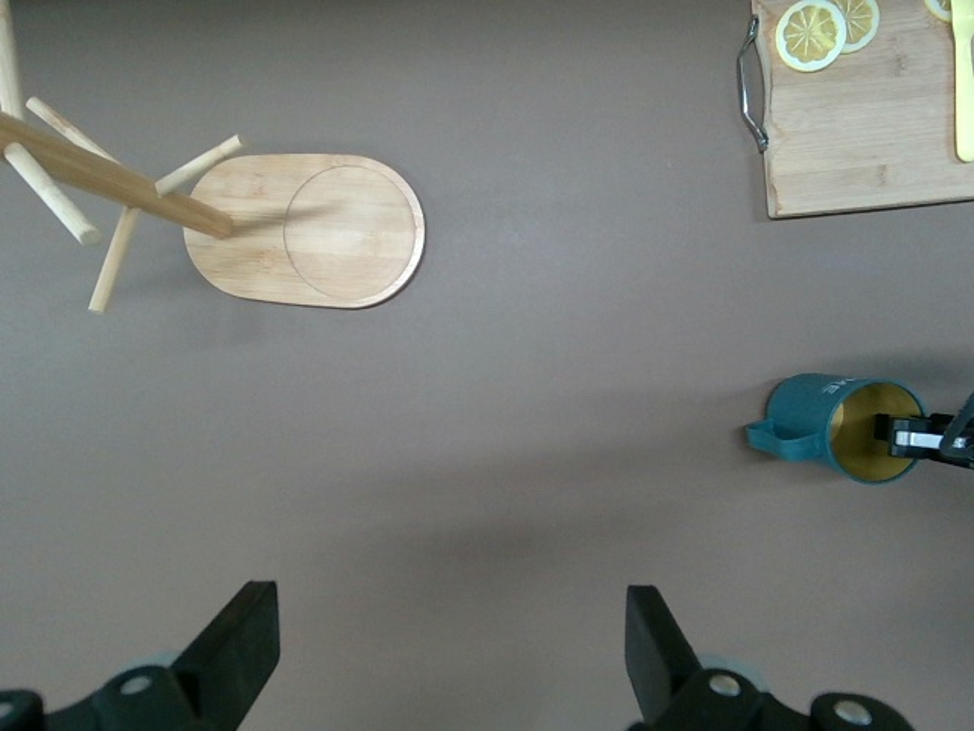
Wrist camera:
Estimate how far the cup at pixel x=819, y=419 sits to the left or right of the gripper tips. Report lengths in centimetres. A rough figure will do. 27 centimetres to the right
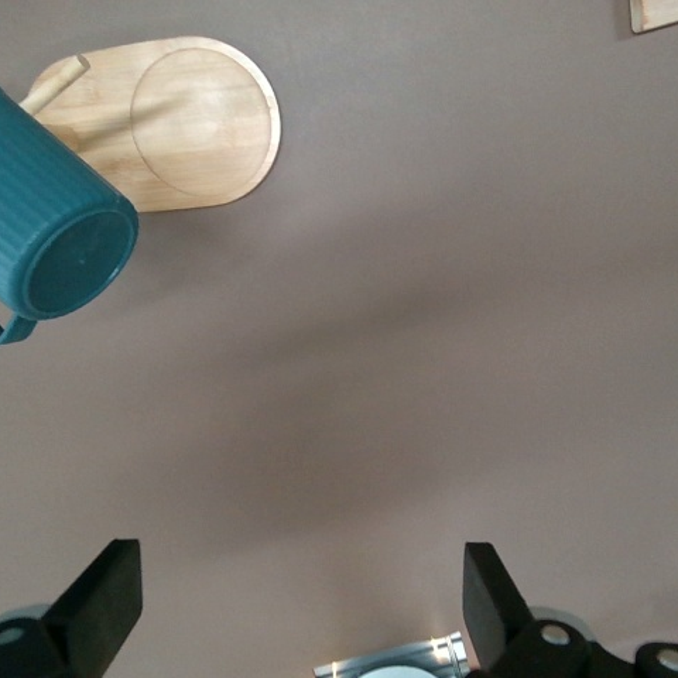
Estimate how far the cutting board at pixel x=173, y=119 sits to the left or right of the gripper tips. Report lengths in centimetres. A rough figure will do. 13 centimetres to the left
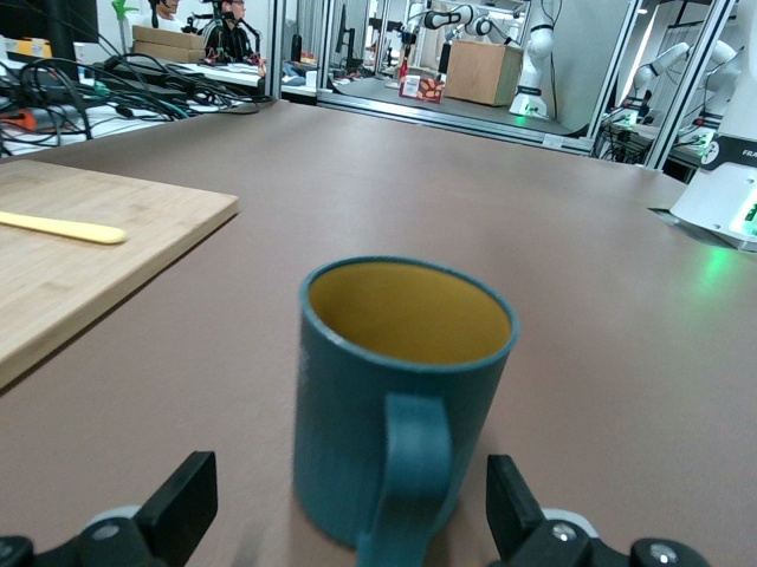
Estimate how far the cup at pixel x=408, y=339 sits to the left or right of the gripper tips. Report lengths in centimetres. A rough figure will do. 2 centimetres to the right
